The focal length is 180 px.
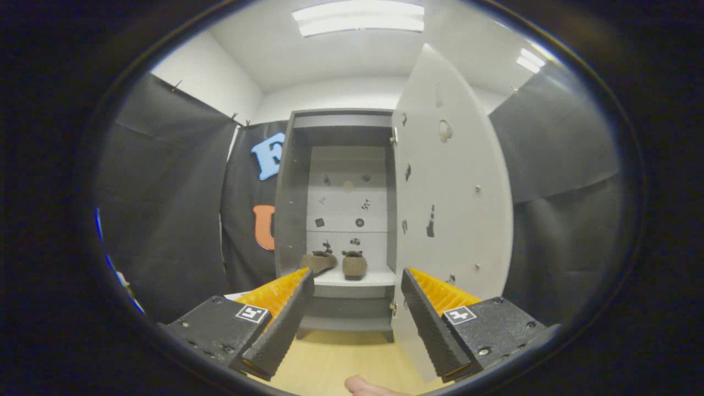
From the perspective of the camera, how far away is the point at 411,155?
0.390 m

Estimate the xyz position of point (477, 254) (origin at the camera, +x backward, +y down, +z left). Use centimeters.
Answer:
(-15.5, 7.0, -13.4)

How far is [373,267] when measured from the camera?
2.179 ft

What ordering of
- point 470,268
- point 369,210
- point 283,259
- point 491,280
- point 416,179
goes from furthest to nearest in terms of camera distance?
point 369,210 > point 283,259 > point 416,179 > point 470,268 > point 491,280

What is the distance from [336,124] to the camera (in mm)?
536

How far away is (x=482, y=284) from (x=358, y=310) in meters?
0.587

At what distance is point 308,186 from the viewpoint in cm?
77.2

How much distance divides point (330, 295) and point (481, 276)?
687 mm

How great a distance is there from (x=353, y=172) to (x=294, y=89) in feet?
6.391

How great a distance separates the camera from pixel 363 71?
1.642m

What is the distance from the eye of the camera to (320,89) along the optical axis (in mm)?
1699

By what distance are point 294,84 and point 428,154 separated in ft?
7.944

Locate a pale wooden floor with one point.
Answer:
[330,363]

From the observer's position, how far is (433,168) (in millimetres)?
281

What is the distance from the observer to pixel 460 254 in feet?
0.615

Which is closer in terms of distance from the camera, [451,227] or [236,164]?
[451,227]

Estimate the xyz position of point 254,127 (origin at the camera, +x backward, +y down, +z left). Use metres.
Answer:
(-1.084, -0.637, 0.786)

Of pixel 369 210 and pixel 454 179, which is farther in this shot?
pixel 369 210

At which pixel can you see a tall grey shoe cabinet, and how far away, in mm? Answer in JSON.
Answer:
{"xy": [286, 209], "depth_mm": 535}
